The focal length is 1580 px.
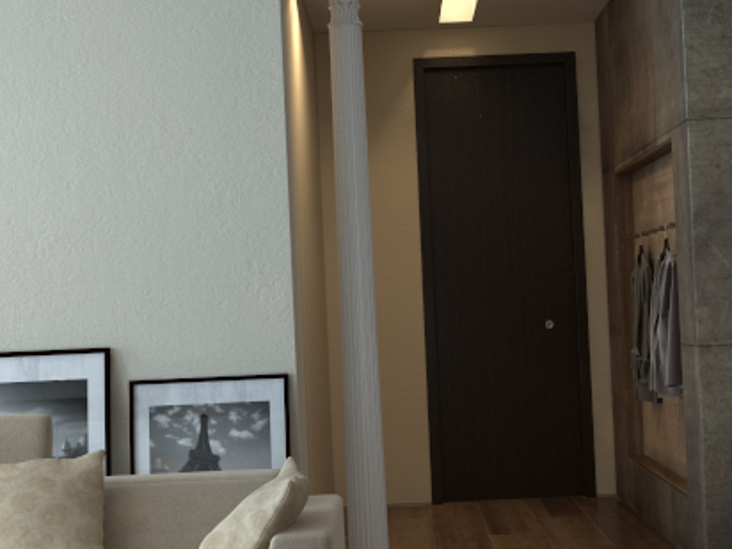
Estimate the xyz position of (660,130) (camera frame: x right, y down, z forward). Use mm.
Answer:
(1440, -704, 7666)

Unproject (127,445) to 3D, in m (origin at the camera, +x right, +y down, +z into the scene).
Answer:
(-1.05, 0.75, 6.99)

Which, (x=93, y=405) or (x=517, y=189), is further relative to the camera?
(x=517, y=189)

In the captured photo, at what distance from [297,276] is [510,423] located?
10.1 feet

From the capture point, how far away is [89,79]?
23.1 feet

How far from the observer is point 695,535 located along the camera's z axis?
7.18 m

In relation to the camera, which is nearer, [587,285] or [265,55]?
[265,55]

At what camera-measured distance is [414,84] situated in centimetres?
992

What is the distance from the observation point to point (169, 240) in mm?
7007

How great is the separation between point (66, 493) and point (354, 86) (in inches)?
112

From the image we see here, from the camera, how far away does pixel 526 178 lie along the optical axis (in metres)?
9.99

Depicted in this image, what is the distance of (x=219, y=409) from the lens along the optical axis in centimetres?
695

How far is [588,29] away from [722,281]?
11.0 ft

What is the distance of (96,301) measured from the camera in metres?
7.01

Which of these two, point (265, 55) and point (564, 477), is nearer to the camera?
point (265, 55)

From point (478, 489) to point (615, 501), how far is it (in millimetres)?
895

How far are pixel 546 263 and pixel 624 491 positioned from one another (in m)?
1.52

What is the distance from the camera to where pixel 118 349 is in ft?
23.0

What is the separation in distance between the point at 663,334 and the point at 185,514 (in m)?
3.20

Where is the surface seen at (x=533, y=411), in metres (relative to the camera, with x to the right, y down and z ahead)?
(1.07, 0.87, 9.96)

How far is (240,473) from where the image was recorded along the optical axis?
559 centimetres
